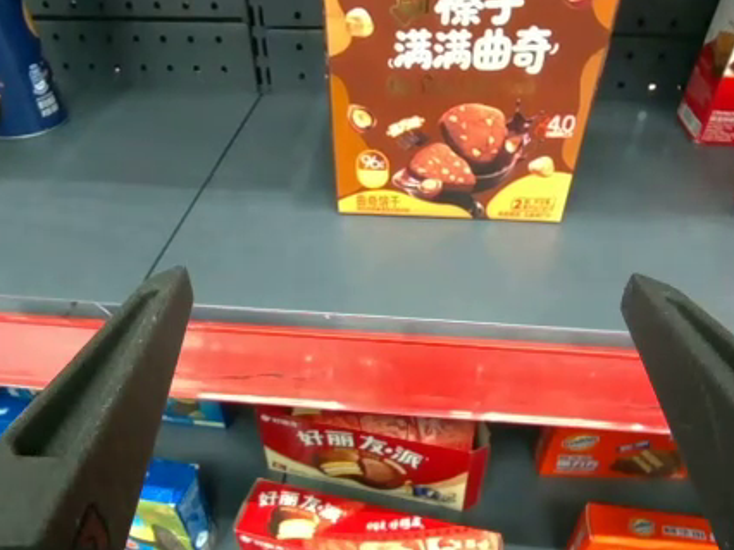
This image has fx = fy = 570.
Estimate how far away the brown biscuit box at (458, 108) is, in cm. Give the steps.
True size: about 13.3 cm
Edge pixels: (331, 108), (590, 108)
Size in pixels = 590 - 331 = 259 px
Distance from the camera = focal length * true size / size in pixels = 570 * 13.3 / 259 = 29.3 cm
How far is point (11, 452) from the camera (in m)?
0.075
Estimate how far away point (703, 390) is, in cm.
9.5
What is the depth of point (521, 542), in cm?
60.5
